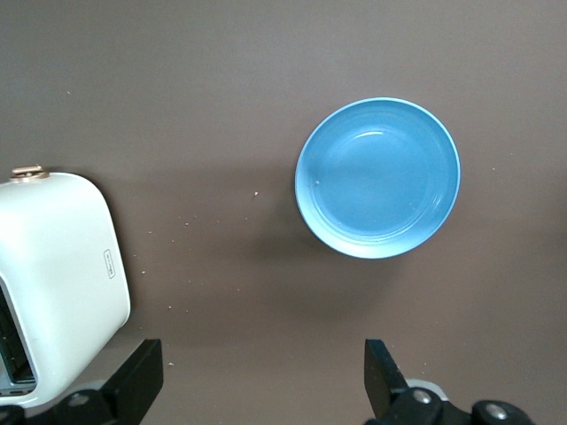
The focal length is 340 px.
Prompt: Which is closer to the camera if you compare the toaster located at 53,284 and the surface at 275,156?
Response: the toaster located at 53,284

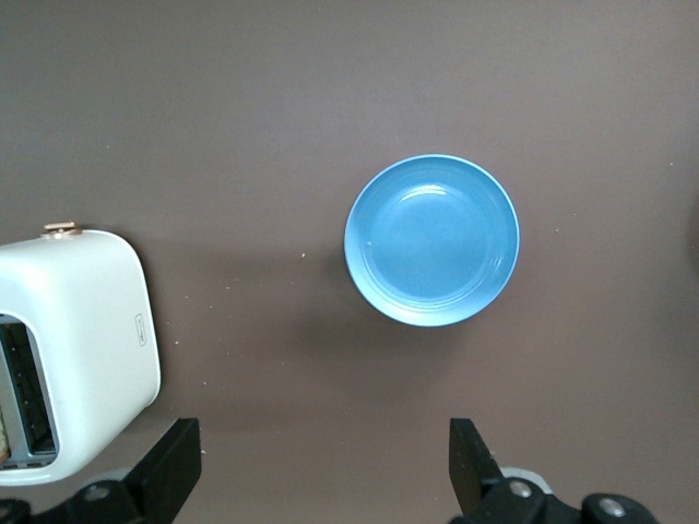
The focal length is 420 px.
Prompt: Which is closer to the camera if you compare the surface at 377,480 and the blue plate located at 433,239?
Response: the blue plate located at 433,239

